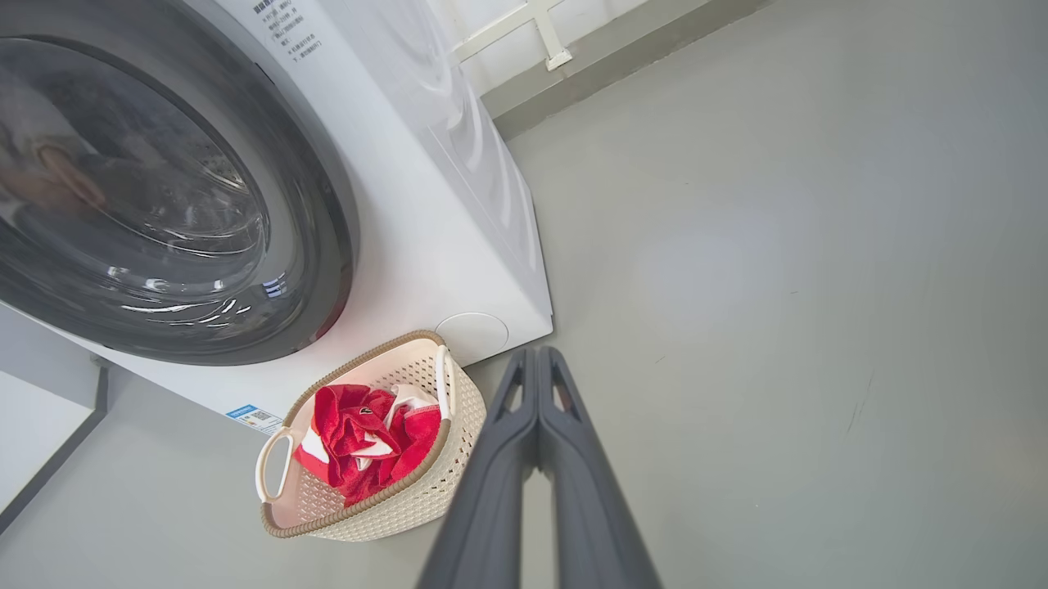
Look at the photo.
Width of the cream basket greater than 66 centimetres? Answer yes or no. no
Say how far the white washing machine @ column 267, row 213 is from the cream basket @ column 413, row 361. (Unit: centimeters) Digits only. 26.3
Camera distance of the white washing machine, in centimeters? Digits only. 38.5
